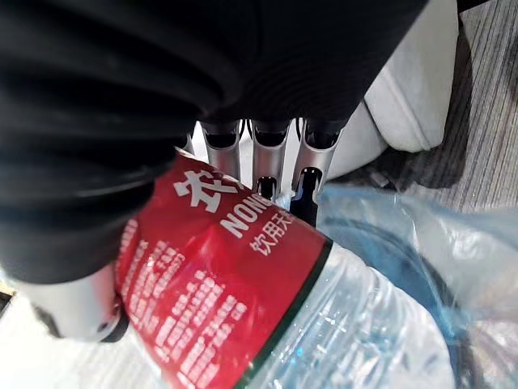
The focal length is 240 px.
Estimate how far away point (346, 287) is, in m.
0.084
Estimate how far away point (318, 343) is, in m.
0.077
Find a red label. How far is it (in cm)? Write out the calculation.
Location: (216, 261)
Edges: (151, 354), (253, 194)
Span in pixels = sqrt((253 - 151)**2 + (354 - 194)**2) = 190 px
Actual span ~ 6.4 cm
Depth = focal length * actual span / span in pixels = 240 * 6.4 / 190 = 8.1 cm
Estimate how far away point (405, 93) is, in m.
0.279
